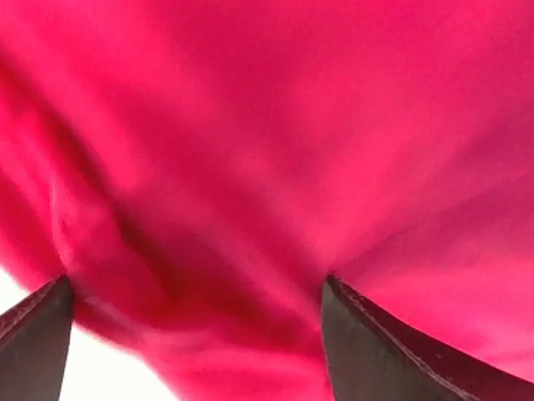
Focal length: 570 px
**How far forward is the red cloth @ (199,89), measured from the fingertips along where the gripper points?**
0.010 m

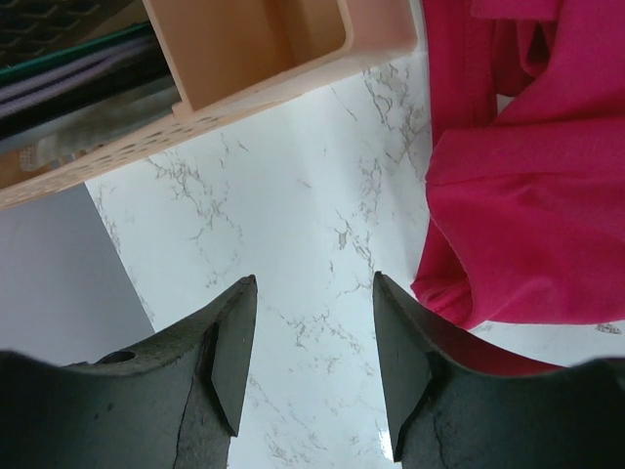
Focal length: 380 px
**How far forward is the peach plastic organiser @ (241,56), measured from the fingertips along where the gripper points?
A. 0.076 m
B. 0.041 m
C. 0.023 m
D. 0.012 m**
A

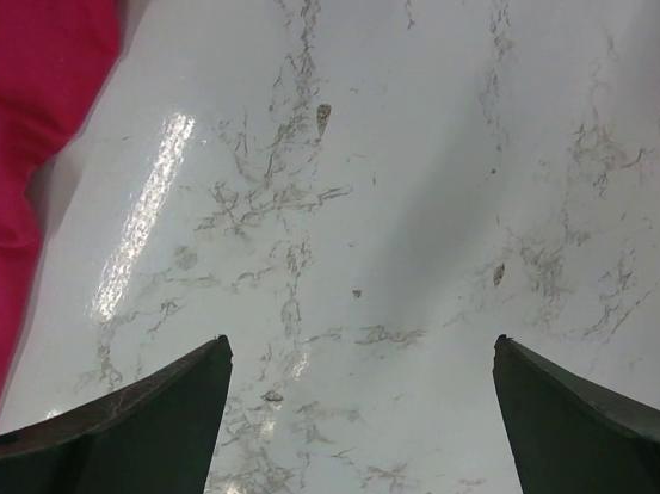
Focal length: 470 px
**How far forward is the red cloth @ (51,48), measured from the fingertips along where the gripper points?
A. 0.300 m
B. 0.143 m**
B

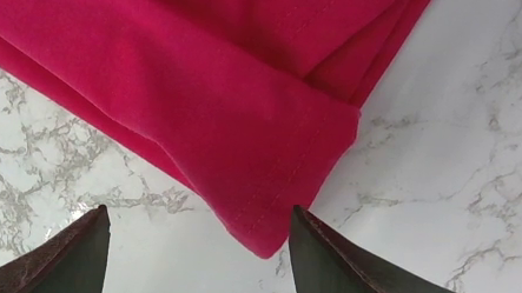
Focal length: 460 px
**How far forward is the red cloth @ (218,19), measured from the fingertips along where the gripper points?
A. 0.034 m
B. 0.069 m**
B

